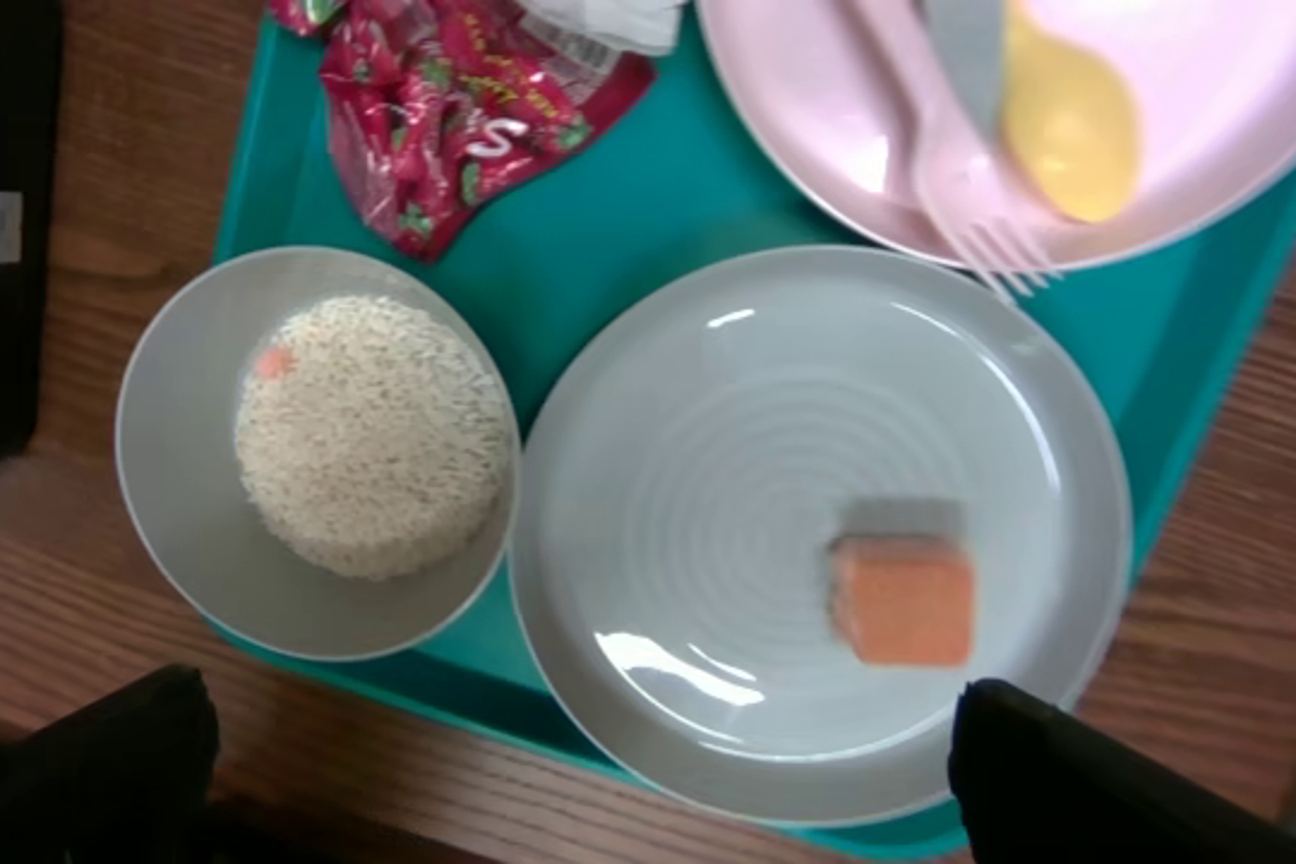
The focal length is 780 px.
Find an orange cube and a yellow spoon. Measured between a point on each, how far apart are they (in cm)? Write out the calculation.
Orange cube: at (901, 574), depth: about 23.2 cm
Yellow spoon: at (1071, 109), depth: about 21.7 cm
Gap across the image: about 14.0 cm
Depth gap = 23.2 - 21.7 = 1.5 cm
Distance = sqrt(gap across the image^2 + depth gap^2) = sqrt(14.0^2 + 1.5^2) = 14.1 cm
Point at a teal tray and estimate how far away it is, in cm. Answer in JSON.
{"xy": [670, 200], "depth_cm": 24.0}
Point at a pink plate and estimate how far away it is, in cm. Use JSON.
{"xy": [1237, 63], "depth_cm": 21.3}
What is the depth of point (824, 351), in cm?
24.4
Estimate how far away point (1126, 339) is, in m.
0.236
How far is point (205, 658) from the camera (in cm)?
29.0
